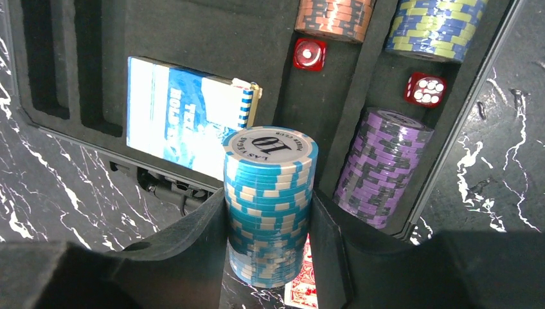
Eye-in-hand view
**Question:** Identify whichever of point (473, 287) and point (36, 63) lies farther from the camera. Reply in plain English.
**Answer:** That's point (36, 63).

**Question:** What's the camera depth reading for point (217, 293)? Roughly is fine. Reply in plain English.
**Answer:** That's 113 millimeters.

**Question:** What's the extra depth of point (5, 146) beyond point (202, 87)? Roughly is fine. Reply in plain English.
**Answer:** Just about 161 millimeters.

